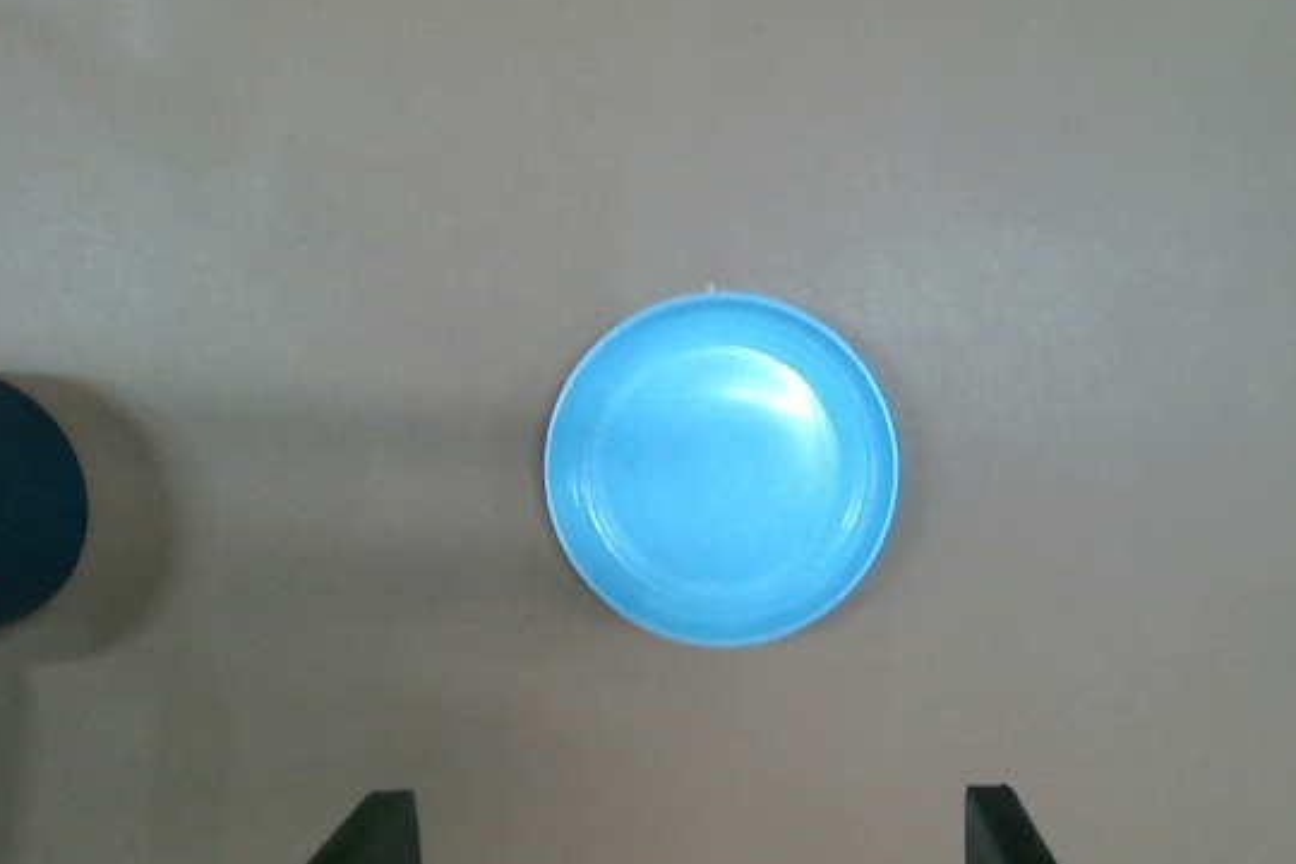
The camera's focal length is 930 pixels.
The light-blue plate is roughly 198 millimetres across.
Seen from the camera, the light-blue plate lies at a depth of 529 millimetres.
